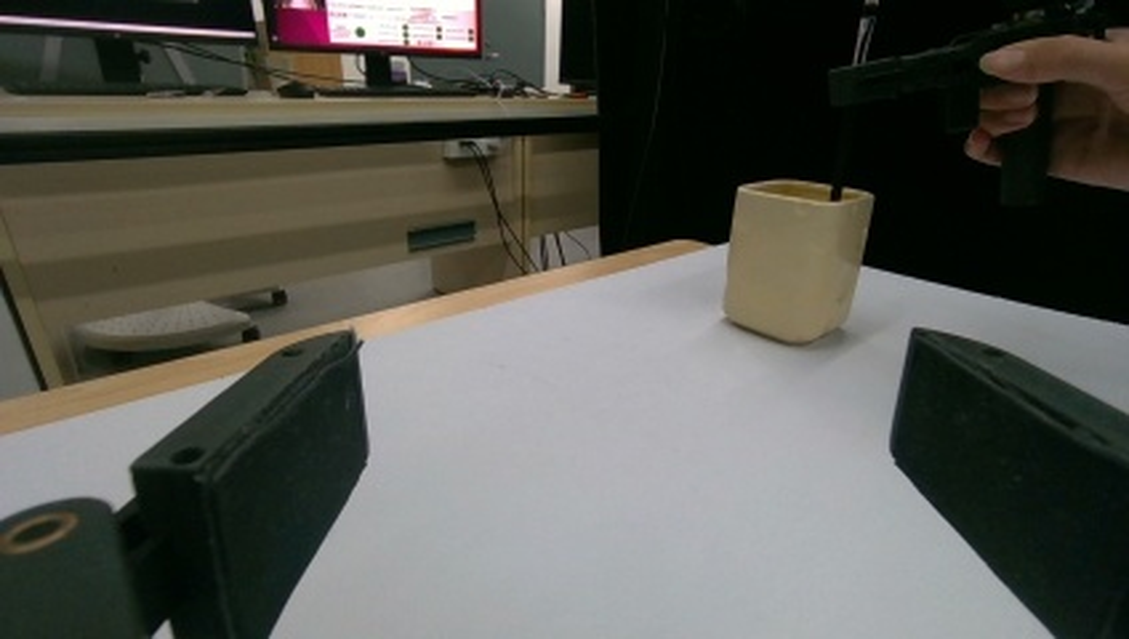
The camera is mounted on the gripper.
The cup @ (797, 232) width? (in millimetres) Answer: 96 millimetres
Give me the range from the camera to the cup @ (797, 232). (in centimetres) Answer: 40.3 centimetres
